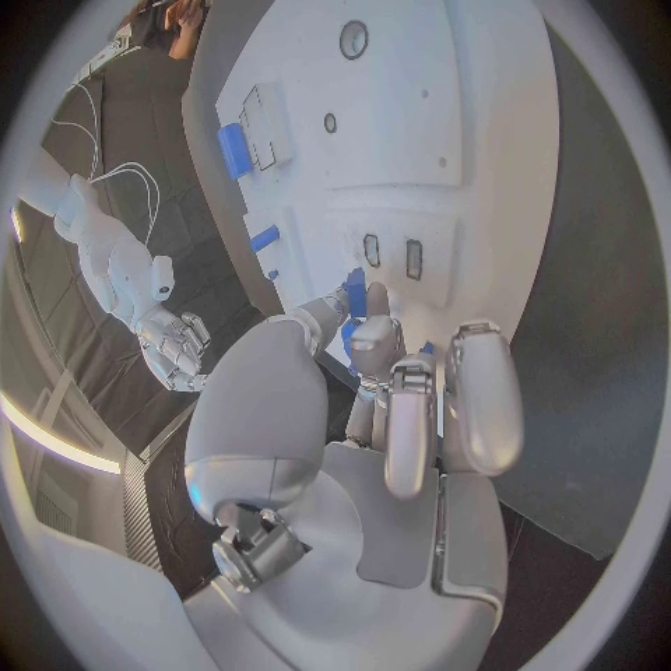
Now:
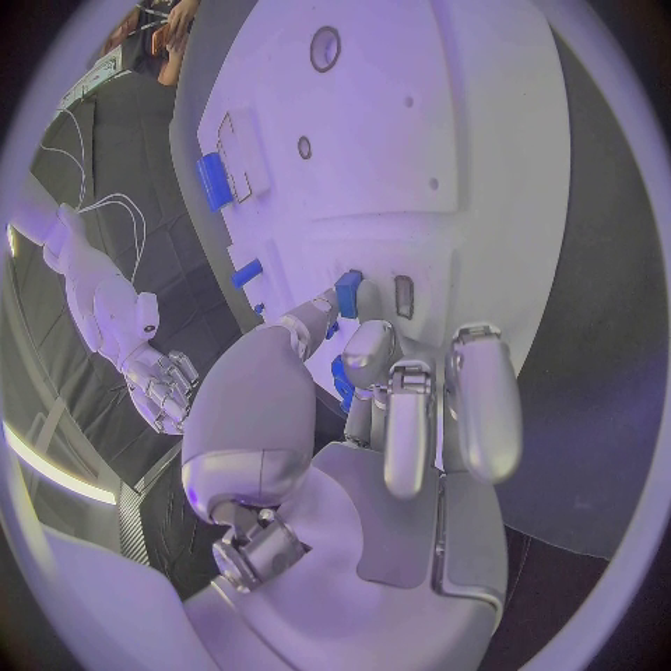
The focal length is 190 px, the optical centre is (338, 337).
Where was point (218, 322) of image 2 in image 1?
[226, 294]
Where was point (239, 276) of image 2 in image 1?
[255, 242]
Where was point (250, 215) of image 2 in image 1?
[270, 184]
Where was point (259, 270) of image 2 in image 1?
[276, 236]
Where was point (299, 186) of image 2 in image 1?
[322, 157]
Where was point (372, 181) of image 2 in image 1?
[390, 156]
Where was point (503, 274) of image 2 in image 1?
[500, 243]
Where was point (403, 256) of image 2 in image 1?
[414, 223]
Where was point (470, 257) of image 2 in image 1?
[472, 227]
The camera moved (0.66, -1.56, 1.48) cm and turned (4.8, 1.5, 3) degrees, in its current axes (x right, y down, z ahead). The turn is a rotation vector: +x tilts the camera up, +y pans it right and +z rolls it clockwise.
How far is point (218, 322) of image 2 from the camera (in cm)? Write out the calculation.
Match in image 1: (226, 294)
Lens distortion: too large to triangulate
Estimated depth ~ 111.0 cm
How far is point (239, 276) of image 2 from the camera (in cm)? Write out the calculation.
Match in image 1: (255, 242)
Lens distortion: too large to triangulate
Estimated depth ~ 20.2 cm
